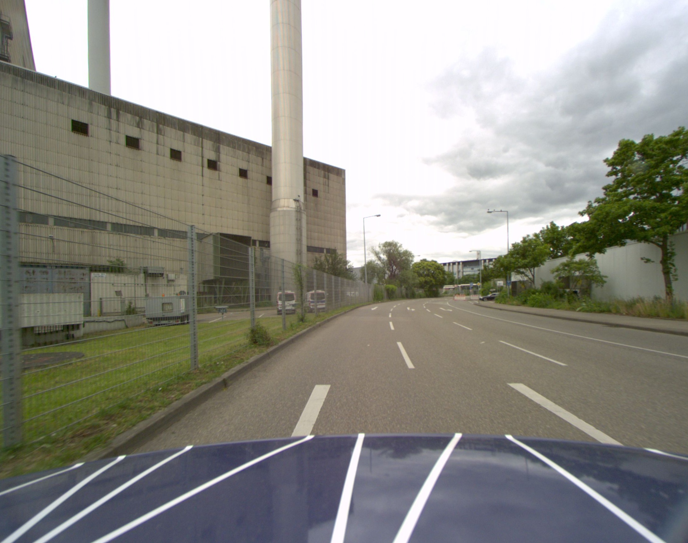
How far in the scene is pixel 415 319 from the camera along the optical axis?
16.4m

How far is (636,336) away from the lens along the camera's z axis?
31.2ft

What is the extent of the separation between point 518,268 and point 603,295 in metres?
8.88

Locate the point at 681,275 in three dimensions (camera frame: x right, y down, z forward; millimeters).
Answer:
(18752, 177, 14701)

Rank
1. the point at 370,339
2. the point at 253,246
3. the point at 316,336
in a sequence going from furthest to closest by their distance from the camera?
the point at 253,246 → the point at 316,336 → the point at 370,339

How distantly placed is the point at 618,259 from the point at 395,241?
176 feet

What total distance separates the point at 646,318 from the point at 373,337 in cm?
1443

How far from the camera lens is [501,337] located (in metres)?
9.85

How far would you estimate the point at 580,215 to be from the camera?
53.4ft

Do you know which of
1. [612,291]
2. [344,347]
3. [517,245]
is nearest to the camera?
[344,347]

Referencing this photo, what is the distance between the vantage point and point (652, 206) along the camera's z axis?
43.4ft

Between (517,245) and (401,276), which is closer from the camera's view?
(517,245)

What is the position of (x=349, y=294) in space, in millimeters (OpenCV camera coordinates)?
(635, 2140, 26277)

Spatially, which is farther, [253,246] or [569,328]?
[253,246]

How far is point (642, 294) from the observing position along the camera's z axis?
1726cm

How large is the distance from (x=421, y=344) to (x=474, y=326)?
19.1 feet

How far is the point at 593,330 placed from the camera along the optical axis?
38.2 ft

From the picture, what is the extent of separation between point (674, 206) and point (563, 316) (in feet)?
24.0

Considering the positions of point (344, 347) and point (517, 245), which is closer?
point (344, 347)

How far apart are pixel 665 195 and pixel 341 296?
19.7m

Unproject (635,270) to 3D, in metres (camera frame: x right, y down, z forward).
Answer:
(19.39, -0.08, 17.82)

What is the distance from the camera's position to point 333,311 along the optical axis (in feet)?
63.3

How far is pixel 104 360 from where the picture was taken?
8.36m
